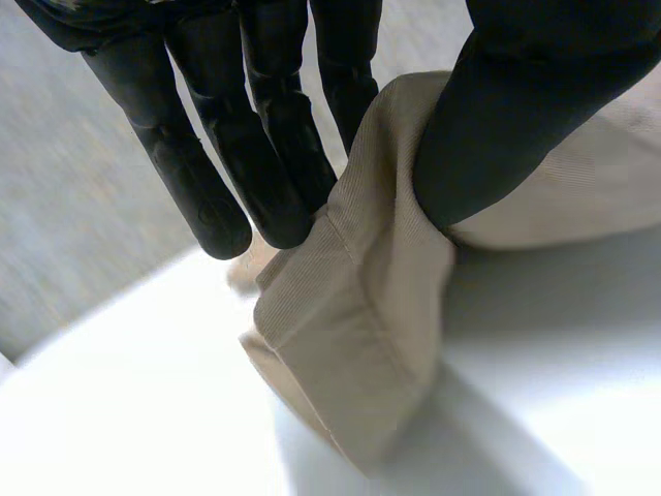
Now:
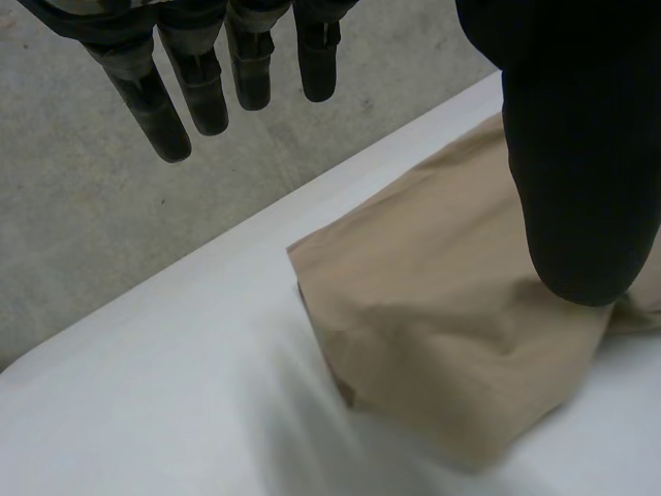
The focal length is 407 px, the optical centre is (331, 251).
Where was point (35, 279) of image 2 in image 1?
[49, 267]
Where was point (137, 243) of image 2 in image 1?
[153, 228]
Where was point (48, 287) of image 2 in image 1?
[62, 275]
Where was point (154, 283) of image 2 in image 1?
[170, 271]
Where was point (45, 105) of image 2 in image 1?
[52, 82]
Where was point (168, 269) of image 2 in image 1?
[185, 256]
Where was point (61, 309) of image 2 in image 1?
[76, 298]
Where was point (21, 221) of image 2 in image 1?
[32, 206]
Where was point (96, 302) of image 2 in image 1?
[112, 290]
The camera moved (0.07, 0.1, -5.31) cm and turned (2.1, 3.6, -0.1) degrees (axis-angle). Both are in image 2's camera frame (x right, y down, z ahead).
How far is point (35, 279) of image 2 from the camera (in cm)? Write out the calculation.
Same point in image 1: (49, 267)
Lens distortion: small
Corrected for the turn = (49, 267) rotated by (-2.1, -3.6, 0.1) degrees = (9, 283)
Disparity in x = 9 - 35 = -26 px
Pixels from centre = 9 - 331 = -322 px
Depth = (focal length * move right - pixels from centre * move ahead) / disparity = (407 * 0.07 - (-322) * (-5.31)) / (-26) = (28.49 - 1709.82) / (-26) = -1681.33 / (-26) = 64.7 cm
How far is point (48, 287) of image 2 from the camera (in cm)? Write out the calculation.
Same point in image 1: (62, 275)
Lens distortion: small
Corrected for the turn = (62, 275) rotated by (-2.1, -3.6, 0.1) degrees = (23, 291)
Disparity in x = 23 - 48 = -25 px
Pixels from centre = 23 - 331 = -308 px
Depth = (focal length * move right - pixels from centre * move ahead) / disparity = (407 * 0.07 - (-308) * (-5.31)) / (-25) = (28.49 - 1635.48) / (-25) = -1606.99 / (-25) = 64.3 cm
